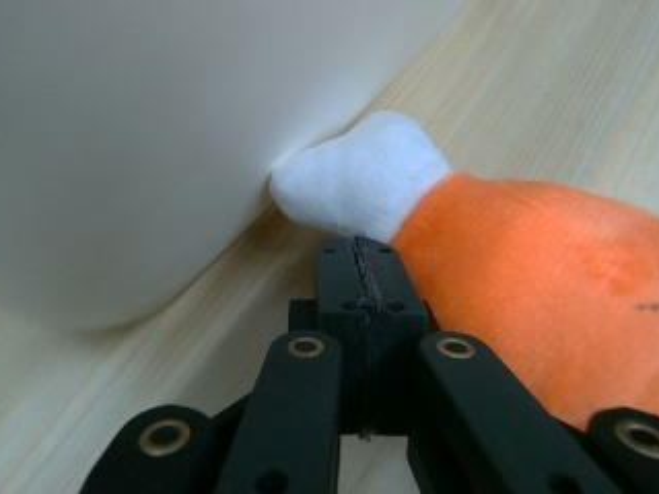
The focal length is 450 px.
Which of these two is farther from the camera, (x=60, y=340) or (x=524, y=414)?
(x=60, y=340)

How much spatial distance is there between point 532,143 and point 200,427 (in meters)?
0.153

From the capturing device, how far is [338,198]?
0.109 metres

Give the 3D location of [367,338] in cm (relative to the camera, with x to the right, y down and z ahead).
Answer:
(0.7, 1.6, 7.9)

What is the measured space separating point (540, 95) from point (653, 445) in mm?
150

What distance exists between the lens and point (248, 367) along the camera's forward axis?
12.4 cm

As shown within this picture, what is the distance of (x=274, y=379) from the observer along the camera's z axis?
0.209ft

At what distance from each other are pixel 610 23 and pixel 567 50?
0.029m

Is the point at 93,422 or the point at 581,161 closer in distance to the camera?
the point at 93,422

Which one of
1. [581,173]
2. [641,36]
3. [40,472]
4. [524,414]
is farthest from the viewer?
[641,36]

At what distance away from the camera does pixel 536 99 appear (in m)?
0.174

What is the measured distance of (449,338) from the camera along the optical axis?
7.4cm

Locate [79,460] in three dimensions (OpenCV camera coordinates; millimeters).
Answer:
(-64, 55, 111)

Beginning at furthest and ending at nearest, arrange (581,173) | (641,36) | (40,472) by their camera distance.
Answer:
(641,36), (581,173), (40,472)

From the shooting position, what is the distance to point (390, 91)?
6.73 inches

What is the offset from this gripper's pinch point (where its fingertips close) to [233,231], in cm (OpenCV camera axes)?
(-3.4, -1.2, 1.8)

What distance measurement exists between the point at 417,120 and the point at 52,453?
154mm

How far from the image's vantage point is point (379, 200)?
0.108m

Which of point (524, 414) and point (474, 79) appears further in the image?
point (474, 79)

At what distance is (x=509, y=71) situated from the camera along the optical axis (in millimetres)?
180

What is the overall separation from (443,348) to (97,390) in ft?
0.317

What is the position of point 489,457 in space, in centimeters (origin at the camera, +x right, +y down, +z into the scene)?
(1.8, 2.4, 5.1)

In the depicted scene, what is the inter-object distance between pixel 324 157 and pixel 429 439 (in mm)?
69

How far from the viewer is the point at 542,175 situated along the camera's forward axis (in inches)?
6.24

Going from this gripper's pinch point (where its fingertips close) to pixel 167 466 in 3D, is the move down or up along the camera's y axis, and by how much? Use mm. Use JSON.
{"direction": "down", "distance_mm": 18}

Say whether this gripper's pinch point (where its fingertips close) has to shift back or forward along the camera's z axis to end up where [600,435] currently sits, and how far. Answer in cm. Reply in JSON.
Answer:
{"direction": "back", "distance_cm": 5.6}

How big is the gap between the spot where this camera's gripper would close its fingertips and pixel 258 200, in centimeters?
4.0
